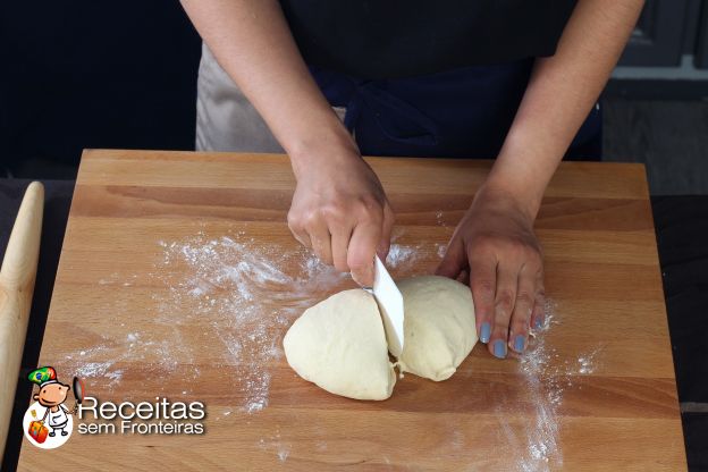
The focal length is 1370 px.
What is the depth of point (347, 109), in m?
1.626
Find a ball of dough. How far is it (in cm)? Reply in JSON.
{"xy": [343, 347], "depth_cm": 139.3}
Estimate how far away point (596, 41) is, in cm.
149.2
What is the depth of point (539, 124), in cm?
151.9
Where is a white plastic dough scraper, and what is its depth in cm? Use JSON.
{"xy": [388, 306], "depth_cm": 138.2}
